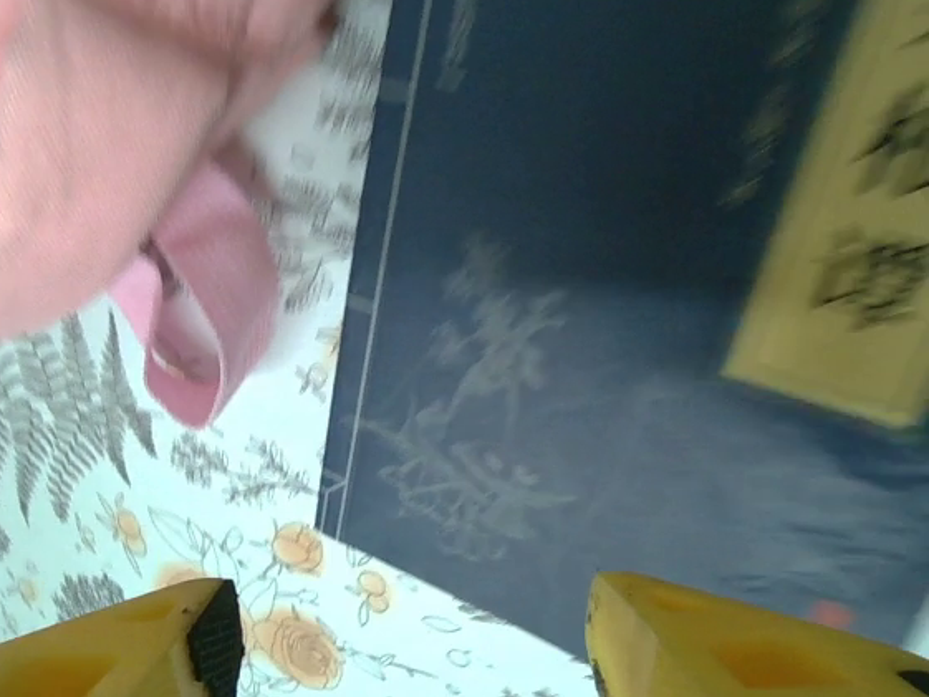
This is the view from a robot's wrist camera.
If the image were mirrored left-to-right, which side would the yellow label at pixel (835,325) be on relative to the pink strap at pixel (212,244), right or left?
Left
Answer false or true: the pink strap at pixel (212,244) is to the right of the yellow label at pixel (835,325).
False
